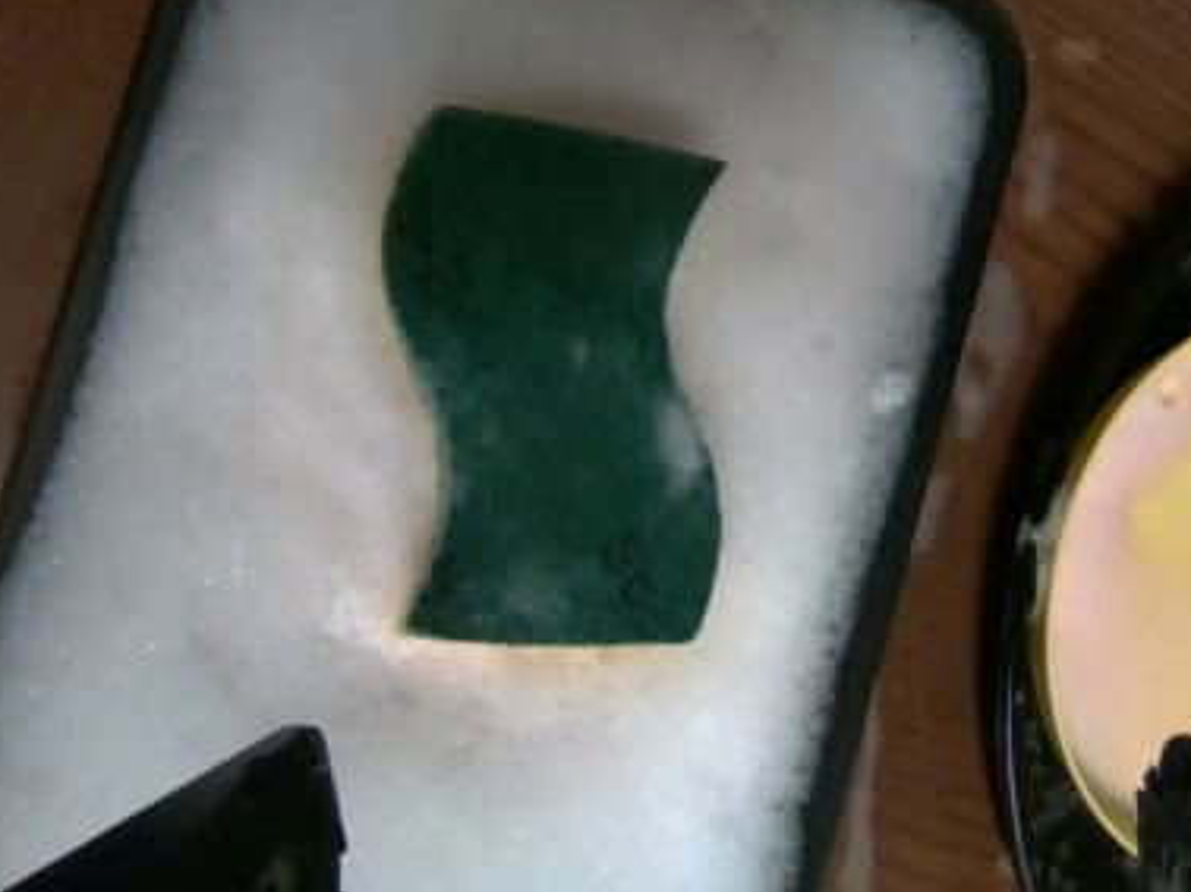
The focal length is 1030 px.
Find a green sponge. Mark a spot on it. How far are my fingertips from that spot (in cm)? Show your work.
Where the fingertips would meet: at (733, 789), depth ≈ 9.5 cm
Green sponge: at (552, 376), depth ≈ 22.3 cm
Forward = object depth - fingertip depth = 22.3 - 9.5 = 12.8 cm
Right of the fingertips ≈ -4.0 cm
Down from the fingertips ≈ -4.5 cm
Total distance = √(forward² + right² + down²) = √(12.8² + (-4.0)² + (-4.5)²) = 14.1 cm
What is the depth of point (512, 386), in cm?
22.0
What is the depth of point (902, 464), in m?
0.258
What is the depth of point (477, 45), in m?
0.224
